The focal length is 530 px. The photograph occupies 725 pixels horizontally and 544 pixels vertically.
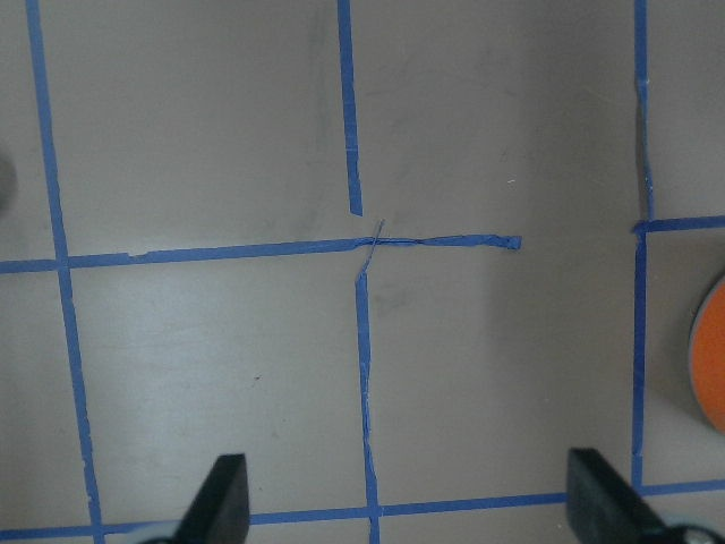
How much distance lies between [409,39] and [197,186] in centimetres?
20.7

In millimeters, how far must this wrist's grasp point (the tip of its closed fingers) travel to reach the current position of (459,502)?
356

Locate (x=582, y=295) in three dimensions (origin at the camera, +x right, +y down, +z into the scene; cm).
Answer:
(18.7, 1.8, 45.0)

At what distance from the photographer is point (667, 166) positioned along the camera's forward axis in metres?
0.436

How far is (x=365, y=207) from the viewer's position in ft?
1.426

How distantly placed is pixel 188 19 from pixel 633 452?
527 mm

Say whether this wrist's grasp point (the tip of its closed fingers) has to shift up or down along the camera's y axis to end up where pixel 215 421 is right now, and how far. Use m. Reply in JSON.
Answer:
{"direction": "down", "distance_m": 0.070}

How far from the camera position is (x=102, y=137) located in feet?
1.380

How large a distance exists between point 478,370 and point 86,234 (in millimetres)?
348

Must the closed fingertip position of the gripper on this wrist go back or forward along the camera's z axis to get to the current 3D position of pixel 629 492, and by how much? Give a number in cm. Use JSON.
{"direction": "back", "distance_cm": 4.1}

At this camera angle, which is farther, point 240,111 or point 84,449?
point 84,449

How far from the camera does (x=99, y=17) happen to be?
0.408 meters

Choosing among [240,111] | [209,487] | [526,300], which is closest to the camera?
[209,487]

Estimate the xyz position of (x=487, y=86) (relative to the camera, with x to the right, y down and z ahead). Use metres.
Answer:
(0.100, -0.151, 0.423)

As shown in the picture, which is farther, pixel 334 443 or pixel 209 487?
pixel 334 443

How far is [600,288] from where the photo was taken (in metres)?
0.450

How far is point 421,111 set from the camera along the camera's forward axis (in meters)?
0.425

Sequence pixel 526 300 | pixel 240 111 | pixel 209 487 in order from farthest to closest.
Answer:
pixel 526 300, pixel 240 111, pixel 209 487

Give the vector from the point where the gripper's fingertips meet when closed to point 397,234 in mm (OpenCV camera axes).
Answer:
(15, -91, 278)

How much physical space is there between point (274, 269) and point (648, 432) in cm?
36.2

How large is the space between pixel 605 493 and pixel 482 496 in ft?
1.268

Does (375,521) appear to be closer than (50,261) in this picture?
No

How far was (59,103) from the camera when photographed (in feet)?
1.365

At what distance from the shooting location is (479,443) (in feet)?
1.532

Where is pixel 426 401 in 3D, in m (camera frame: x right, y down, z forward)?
(0.055, 0.112, 0.460)

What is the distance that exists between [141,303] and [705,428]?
20.01 inches

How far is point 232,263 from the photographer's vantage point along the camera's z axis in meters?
0.438
